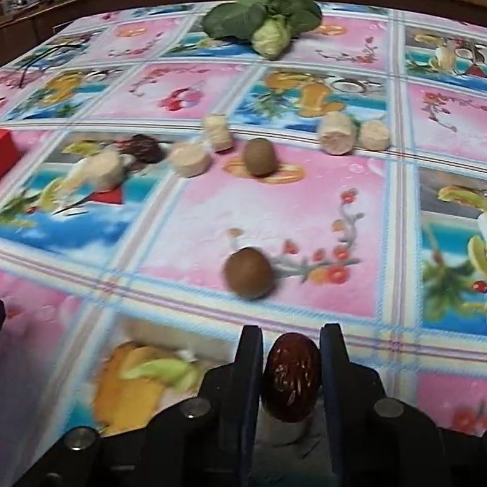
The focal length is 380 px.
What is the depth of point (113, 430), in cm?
13.1
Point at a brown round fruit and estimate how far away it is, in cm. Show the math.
Location: (249, 273)
Edge pixels: (237, 251), (260, 297)
Apparent size = sqrt((260 - 237)**2 + (297 - 251)**2) = 51 px
Actual size ~ 2.3 cm
Depth = focal length * actual size / apparent size = 380 * 2.3 / 51 = 17.1 cm
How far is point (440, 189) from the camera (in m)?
0.232
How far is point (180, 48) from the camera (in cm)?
41.9
